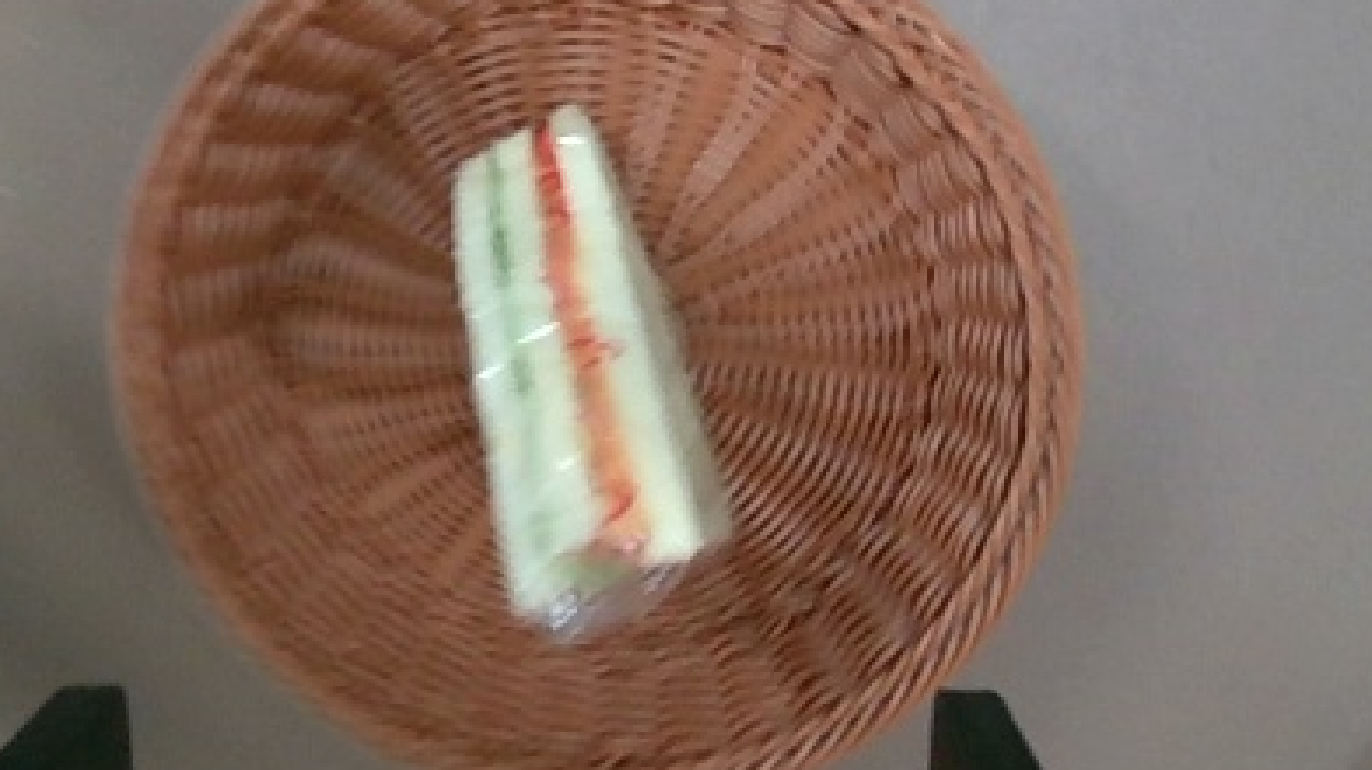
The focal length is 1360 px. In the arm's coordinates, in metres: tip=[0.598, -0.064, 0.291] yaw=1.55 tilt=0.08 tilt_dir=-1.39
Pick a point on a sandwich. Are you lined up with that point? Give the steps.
Sandwich: at (572, 372)
Going straight down, the gripper lands at: (671, 280)
Gap right in the picture ≈ -0.023 m
Gap up in the picture ≈ -0.012 m
Picture right, in the arm's axes = (cos(yaw), sin(yaw)) = (cos(1.55), sin(1.55)) = (0.021, 1.000)
Picture up, in the arm's axes = (-sin(yaw), cos(yaw)) = (-1.000, 0.021)
Move = gap right × picture right + gap up × picture up = -0.023 × (0.021, 1.000) + (-0.012) × (-1.000, 0.021) = (0.012, -0.023) m
Target = tip + move = (0.598, -0.064) + (0.012, -0.023) = (0.610, -0.087) m
Distance to move = √(0.012² + (-0.023)²) = 0.026 m
Lined up (within 0.02 m)? 0.026 ≥ 0.02, so no
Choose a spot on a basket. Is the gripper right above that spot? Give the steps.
Basket: at (915, 117)
Going straight down, the gripper lands at: (671, 280)
Gap right in the picture ≈ 0.074 m
Gap up in the picture ≈ 0.053 m
Picture right, in the arm's axes = (cos(yaw), sin(yaw)) = (cos(1.55), sin(1.55)) = (0.021, 1.000)
Picture up, in the arm's axes = (-sin(yaw), cos(yaw)) = (-1.000, 0.021)
Move = gap right × picture right + gap up × picture up = 0.074 × (0.021, 1.000) + 0.053 × (-1.000, 0.021) = (-0.051, 0.075) m
Target = tip + move = (0.598, -0.064) + (-0.051, 0.075) = (0.547, 0.011) m
Distance to move = √((-0.051)² + 0.075²) = 0.091 m
Lined up (within 0.02 m)? 0.091 ≥ 0.02, so no
